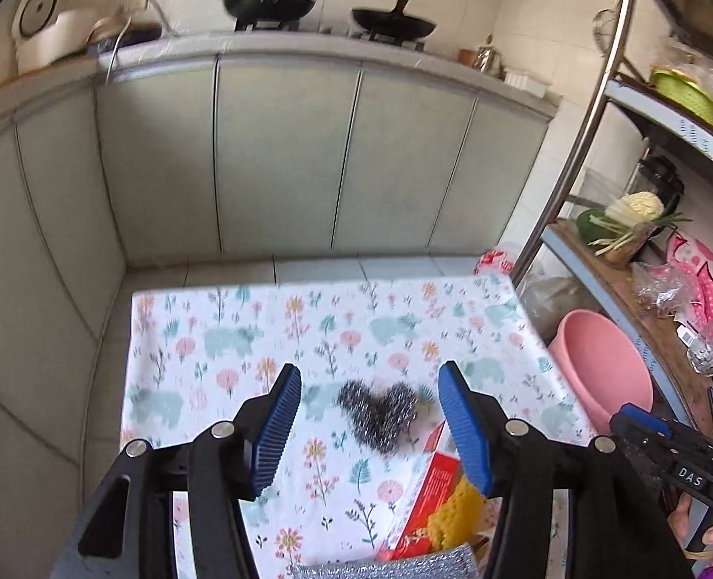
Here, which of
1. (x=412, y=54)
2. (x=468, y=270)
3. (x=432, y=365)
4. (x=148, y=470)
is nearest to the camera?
(x=148, y=470)

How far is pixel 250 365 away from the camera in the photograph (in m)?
0.296

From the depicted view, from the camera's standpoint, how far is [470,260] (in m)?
1.357

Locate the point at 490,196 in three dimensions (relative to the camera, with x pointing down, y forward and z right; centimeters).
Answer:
(-37.5, 113.6, 53.6)

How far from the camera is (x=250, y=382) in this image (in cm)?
28.2

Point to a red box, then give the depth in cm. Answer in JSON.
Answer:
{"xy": [433, 499], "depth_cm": 19.0}

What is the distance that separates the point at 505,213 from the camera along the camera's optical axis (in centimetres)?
121.4

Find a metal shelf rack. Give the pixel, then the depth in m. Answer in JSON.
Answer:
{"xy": [617, 284], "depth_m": 0.479}

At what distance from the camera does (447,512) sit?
16.6 cm

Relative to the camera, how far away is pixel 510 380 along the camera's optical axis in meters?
0.331

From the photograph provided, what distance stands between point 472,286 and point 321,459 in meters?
0.315

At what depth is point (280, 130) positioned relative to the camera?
79.2cm

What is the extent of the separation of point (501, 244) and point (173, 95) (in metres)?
1.394

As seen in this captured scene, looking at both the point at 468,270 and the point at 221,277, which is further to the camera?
the point at 468,270

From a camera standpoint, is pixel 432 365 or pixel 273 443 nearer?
pixel 273 443

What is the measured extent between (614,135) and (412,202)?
31.24 inches

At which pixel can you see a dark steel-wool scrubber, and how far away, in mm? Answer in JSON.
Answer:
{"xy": [380, 415], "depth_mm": 244}

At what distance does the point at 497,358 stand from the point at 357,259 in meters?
0.914

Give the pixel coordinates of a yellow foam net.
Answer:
(456, 517)

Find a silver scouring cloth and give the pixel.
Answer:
(390,575)

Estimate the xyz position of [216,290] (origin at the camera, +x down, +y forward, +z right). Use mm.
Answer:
(1, 340, -164)

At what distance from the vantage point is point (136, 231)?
33.82 inches
